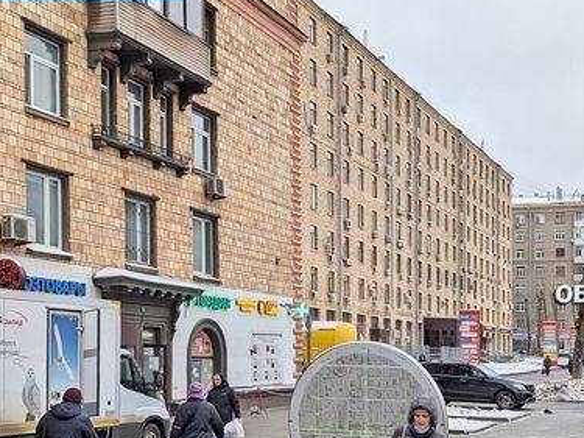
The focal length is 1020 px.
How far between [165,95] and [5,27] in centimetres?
659

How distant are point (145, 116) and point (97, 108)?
233 centimetres

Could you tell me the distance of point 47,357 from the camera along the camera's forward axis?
16722 mm

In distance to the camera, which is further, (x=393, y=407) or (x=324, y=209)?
(x=324, y=209)

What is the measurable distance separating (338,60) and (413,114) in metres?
14.7

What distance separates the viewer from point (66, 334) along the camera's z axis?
17.2 meters

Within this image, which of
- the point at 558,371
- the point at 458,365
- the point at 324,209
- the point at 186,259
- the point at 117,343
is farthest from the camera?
the point at 558,371

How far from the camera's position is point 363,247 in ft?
211

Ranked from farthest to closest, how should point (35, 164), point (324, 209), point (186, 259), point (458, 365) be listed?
point (324, 209)
point (458, 365)
point (186, 259)
point (35, 164)

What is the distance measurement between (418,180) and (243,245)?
147ft

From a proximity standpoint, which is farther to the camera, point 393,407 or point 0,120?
point 0,120

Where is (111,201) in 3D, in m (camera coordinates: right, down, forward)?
(-4.32, -0.39, 25.13)

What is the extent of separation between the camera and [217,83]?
30398mm

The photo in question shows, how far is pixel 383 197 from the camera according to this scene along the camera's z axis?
2687 inches

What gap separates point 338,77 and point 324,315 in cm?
1446

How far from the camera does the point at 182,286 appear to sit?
26.5 m

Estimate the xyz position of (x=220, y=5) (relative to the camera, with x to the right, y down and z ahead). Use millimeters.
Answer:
(-2054, -6206, 30645)

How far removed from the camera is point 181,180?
92.8 ft

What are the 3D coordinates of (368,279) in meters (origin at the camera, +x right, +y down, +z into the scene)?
(4.85, 3.86, 64.39)

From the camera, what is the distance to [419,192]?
75.2 metres

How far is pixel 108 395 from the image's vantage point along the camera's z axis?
60.7 ft

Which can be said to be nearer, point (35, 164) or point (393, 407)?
point (393, 407)

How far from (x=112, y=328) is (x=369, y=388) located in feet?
28.2
